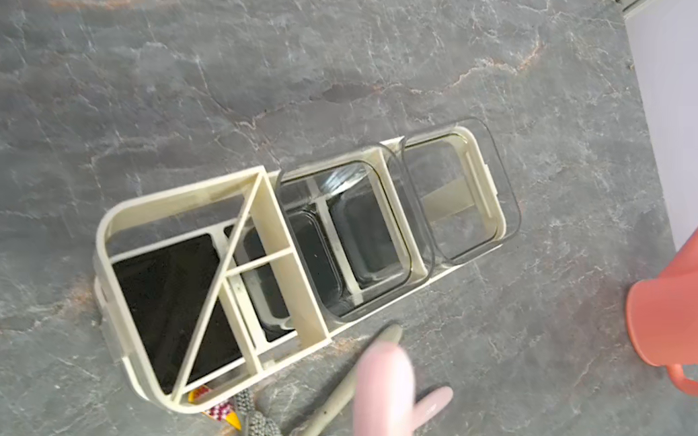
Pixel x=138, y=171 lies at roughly 29 centimetres from the camera.
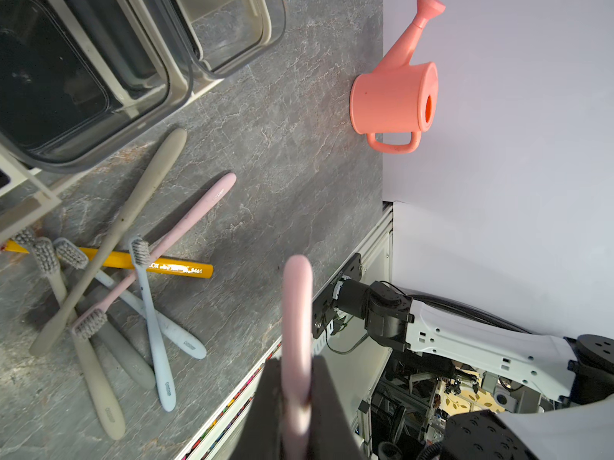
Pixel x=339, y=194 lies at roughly 48 centimetres from the camera.
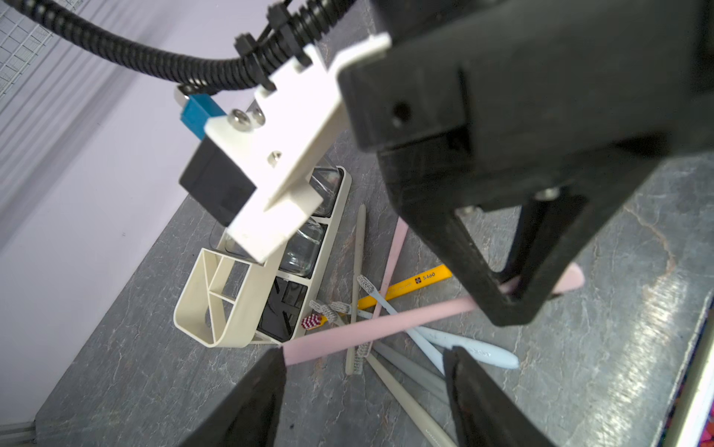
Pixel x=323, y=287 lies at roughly 32 centimetres from the camera.
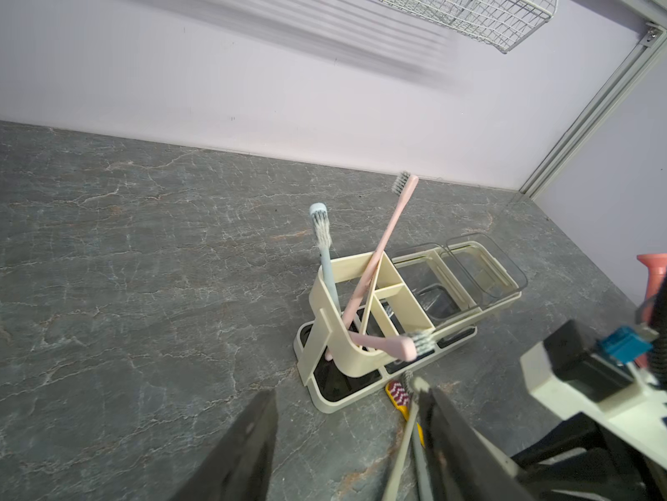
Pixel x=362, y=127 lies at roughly 55 centimetres from the camera.
